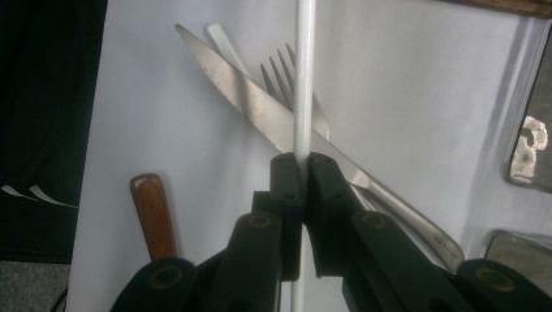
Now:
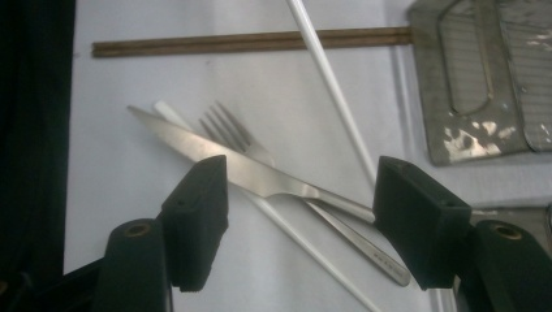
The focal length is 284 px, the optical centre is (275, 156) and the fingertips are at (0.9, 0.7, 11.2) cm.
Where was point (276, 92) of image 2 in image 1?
[358, 47]
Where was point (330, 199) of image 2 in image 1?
[379, 192]
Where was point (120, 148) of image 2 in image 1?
[159, 75]
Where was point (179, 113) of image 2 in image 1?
[234, 46]
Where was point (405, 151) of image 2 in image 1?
[481, 156]
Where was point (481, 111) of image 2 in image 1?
out of view
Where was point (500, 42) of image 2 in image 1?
out of view
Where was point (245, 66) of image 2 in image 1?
[331, 2]
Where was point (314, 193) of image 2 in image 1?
[365, 181]
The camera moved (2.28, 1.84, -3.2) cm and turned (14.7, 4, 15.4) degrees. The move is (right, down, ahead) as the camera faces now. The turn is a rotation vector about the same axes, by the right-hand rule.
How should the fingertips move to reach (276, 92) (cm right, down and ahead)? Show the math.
Same point in image 1: (358, 47)
Lens distortion: small
Corrected for the turn = (358, 47) rotated by (-14.7, -4, -15.4) degrees = (312, 111)
Disparity in x = 312 − 276 = 36 px
Pixels from centre = 312 − 275 = 37 px
Depth = (focal length × move right − pixels from centre × move ahead) / disparity = (284 × 2.28 − 37 × (-3.2)) / 36 = (647.52 − (-118.4)) / 36 = 765.92 / 36 = 21.3 cm
Right of the camera = (x − centre x) × depth / focal length = (276 − 275) × 21.3 / 284 = 0.1 cm
Down from the camera = (y − centre y) × depth / focal length = (92 − 156) × 21.3 / 284 = -4.8 cm
Offset = (right, down, depth) − fingertips = (0.1, -4.8, 21.3) − (0.9, 0.7, 11.2) = (-0.8, -5.5, 10.1) cm
Between the fingers? no
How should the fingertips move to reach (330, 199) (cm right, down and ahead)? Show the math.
Same point in image 1: (379, 192)
Lens distortion: small
Corrected for the turn = (379, 192) rotated by (-14.7, -4, -15.4) degrees = (378, 239)
Disparity in x = 378 − 330 = 48 px
Pixels from centre = 378 − 275 = 103 px
Depth = (focal length × move right − pixels from centre × move ahead) / disparity = (284 × 2.28 − 103 × (-3.2)) / 48 = (647.52 − (-329.6)) / 48 = 977.12 / 48 = 20.4 cm
Right of the camera = (x − centre x) × depth / focal length = (330 − 275) × 20.4 / 284 = 4.0 cm
Down from the camera = (y − centre y) × depth / focal length = (199 − 156) × 20.4 / 284 = 3.1 cm
Offset = (right, down, depth) − fingertips = (4.0, 3.1, 20.4) − (0.9, 0.7, 11.2) = (3.1, 2.4, 9.2) cm
Between the fingers? no
